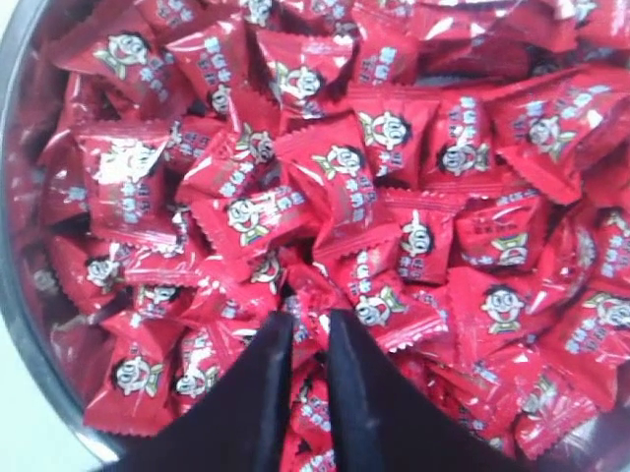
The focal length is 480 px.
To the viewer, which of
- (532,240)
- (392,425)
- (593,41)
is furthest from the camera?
(532,240)

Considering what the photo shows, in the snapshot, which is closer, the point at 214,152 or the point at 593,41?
the point at 593,41

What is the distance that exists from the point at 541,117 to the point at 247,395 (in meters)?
0.12

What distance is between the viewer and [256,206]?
15.3cm

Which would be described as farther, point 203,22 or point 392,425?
point 203,22

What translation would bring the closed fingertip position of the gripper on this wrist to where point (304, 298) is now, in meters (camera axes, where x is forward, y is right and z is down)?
(0.031, -0.002, -0.006)

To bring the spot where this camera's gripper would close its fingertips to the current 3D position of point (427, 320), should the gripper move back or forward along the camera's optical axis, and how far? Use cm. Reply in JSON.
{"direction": "forward", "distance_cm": 3.2}

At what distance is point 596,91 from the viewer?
0.445 feet

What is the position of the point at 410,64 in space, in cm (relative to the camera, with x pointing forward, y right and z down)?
(15.1, 3.0, -4.7)

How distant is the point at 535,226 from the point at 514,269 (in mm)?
20

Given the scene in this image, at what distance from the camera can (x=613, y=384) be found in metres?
0.16

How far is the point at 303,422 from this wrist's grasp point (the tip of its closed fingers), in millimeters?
69

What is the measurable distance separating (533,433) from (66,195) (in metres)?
0.17

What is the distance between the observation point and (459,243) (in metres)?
0.16

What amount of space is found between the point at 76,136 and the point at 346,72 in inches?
3.48

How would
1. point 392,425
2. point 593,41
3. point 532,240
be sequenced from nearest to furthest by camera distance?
point 392,425 → point 593,41 → point 532,240

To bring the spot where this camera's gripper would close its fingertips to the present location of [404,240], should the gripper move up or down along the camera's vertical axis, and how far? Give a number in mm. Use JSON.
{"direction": "up", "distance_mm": 24}

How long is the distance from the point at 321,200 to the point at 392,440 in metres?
0.09

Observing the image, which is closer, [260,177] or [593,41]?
[593,41]

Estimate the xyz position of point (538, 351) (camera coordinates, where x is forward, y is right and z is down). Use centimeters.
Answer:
(17.6, 8.1, 4.9)

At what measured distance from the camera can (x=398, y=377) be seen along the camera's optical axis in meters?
0.09

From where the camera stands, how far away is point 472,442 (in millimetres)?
66

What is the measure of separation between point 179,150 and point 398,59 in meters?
0.08

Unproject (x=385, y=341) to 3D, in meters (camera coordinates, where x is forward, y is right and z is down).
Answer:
(0.155, 0.023, 0.040)

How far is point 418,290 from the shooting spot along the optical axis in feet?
0.55

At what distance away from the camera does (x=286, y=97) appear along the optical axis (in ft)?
0.50

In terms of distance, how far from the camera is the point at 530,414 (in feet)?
0.54
